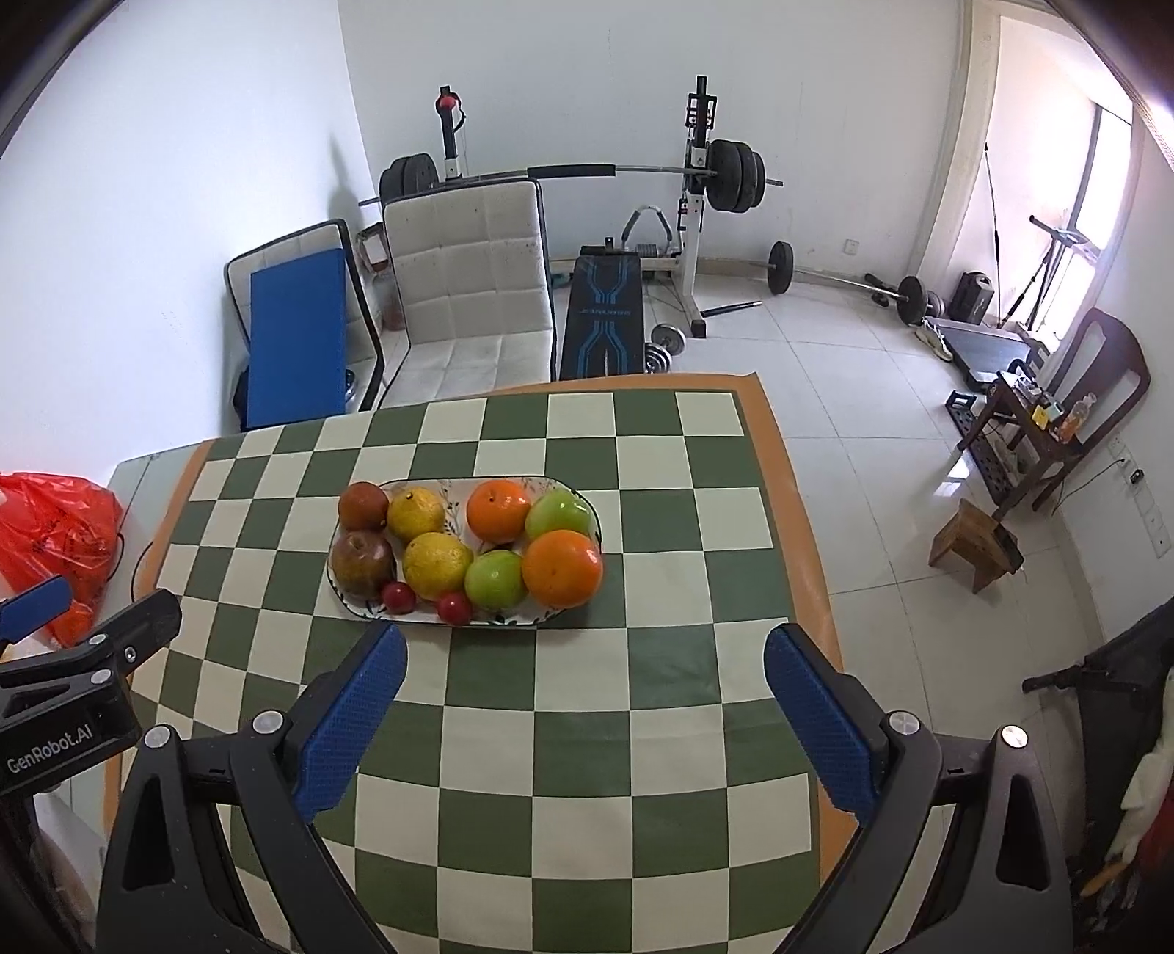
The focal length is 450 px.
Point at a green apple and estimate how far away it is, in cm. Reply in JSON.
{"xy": [495, 584], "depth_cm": 36.2}
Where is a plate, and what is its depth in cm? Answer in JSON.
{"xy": [454, 492], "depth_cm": 45.9}
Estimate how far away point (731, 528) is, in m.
0.446
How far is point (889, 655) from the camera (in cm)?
102.0
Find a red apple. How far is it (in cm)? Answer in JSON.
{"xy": [397, 597], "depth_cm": 37.4}
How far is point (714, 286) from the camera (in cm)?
206.7
